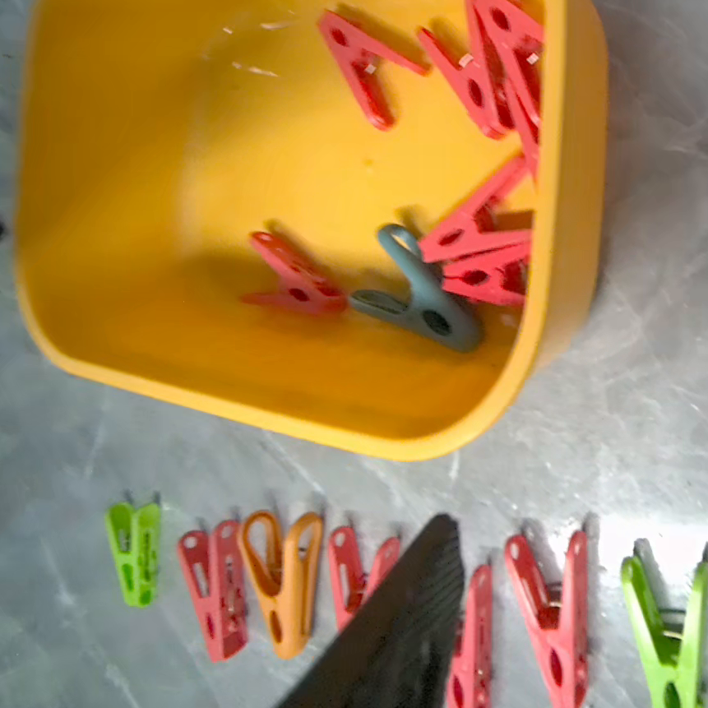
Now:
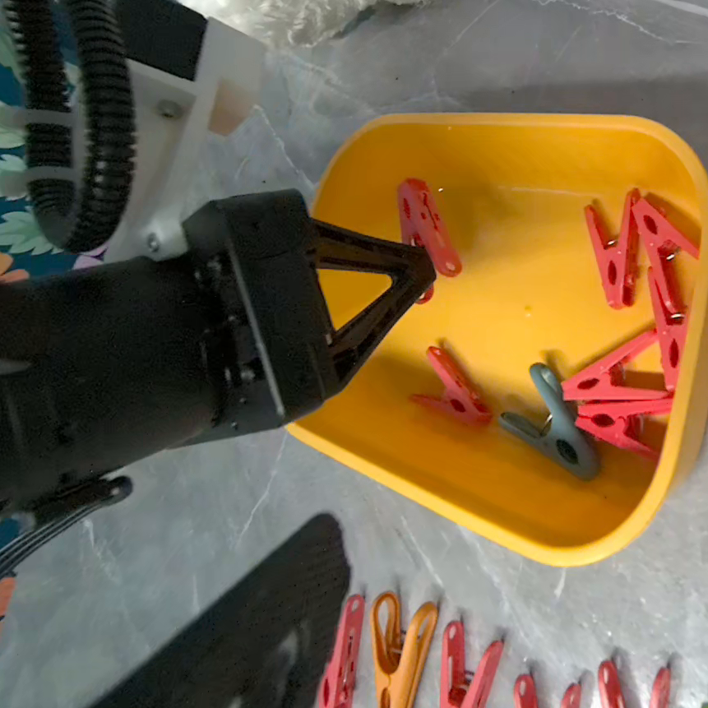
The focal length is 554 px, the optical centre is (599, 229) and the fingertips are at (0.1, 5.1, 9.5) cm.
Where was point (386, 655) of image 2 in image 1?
[269, 577]
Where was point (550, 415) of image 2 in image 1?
[410, 283]
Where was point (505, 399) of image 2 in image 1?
[361, 276]
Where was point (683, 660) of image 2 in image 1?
[599, 518]
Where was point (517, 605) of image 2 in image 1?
[410, 496]
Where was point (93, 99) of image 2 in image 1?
out of view
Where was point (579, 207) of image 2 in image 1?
[412, 23]
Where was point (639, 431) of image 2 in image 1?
[520, 280]
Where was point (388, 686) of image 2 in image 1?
[276, 607]
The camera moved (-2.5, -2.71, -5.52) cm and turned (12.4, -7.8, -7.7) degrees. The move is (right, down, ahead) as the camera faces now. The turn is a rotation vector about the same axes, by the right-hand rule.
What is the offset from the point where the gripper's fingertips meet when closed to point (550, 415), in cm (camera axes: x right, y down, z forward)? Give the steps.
Same point in image 1: (410, 283)
Lens distortion: small
Corrected for the turn = (410, 283) rotated by (-12.4, 7.8, 7.7) degrees = (472, 382)
Parallax in x = 472 − 550 = -78 px
Pixels from centre = 472 − 599 = -127 px
Depth = (focal length × move right − pixels from centre × move ahead) ÷ parallax = (554 × (-2.5) − (-127) × (-5.52)) ÷ (-78) = (-1385 − 701.04) ÷ (-78) = -2086.04 ÷ (-78) = 26.7 cm
Right of the camera ≈ -2.4 cm
Down from the camera ≈ 8.4 cm
From the fingertips = (right, down, depth) − fingertips = (-2.4, 8.4, 26.7) − (0.1, 5.1, 9.5) = (-2.5, 3.3, 17.2) cm
Between the fingers? no
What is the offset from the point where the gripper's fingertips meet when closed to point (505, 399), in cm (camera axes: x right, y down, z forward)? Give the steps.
Same point in image 1: (361, 276)
Lens distortion: small
Corrected for the turn = (361, 276) rotated by (-12.4, 7.8, 7.7) degrees = (427, 368)
Parallax in x = 427 − 505 = -78 px
Pixels from centre = 427 − 599 = -172 px
Depth = (focal length × move right − pixels from centre × move ahead) ÷ parallax = (554 × (-2.5) − (-172) × (-5.52)) ÷ (-78) = (-1385 − 949.44) ÷ (-78) = -2334.44 ÷ (-78) = 29.9 cm
Right of the camera ≈ -5.1 cm
Down from the camera ≈ 8.6 cm
From the fingertips = (right, down, depth) − fingertips = (-5.1, 8.6, 29.9) − (0.1, 5.1, 9.5) = (-5.2, 3.5, 20.4) cm
Between the fingers? no
